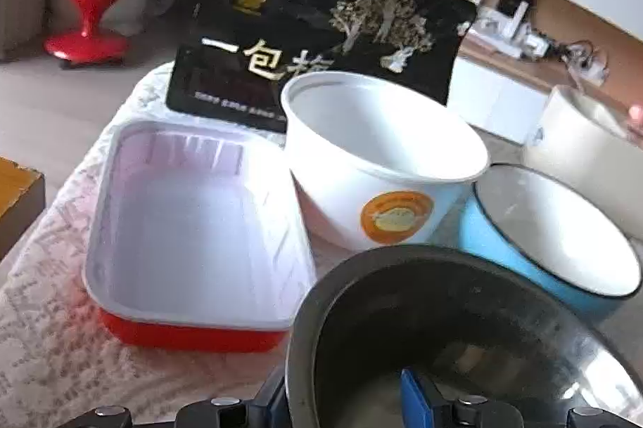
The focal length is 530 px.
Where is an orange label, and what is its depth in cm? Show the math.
Pixel: (394, 216)
Edge pixels: (362, 225), (433, 207)
Size in the image = √((433 - 362)² + (225 - 207)²) = 73 px
Actual size ≈ 4.6 cm
Distance = focal length × actual size / size in the image = 530 × 4.6 / 73 = 33.4 cm
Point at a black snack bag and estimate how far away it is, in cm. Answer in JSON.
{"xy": [284, 10], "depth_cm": 38.9}
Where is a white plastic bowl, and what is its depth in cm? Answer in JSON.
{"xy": [374, 180], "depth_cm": 30.5}
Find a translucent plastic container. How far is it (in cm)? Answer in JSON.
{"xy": [198, 247], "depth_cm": 31.3}
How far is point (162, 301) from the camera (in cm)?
27.0
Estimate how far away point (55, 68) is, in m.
1.222
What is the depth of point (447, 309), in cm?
20.3
